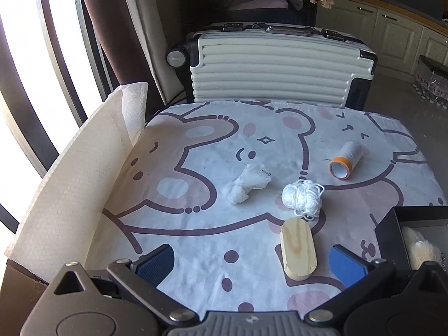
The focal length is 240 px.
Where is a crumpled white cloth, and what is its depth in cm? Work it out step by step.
Location: (247, 183)
Edge pixels: (228, 201), (264, 168)
Size in pixels = sqrt((264 - 228)^2 + (201 - 168)^2) = 49 px
Real size ≈ 8.1 cm
Depth = focal length * real size / size in pixels = 240 * 8.1 / 49 = 39.7 cm
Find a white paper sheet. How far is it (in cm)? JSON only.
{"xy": [72, 176], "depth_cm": 29.7}
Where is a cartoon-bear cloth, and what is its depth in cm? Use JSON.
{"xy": [221, 239], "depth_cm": 35.4}
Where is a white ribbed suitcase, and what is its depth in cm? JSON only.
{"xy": [277, 66], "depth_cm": 51.6}
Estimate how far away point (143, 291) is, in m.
0.070
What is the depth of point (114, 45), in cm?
39.1
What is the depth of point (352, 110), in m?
0.566
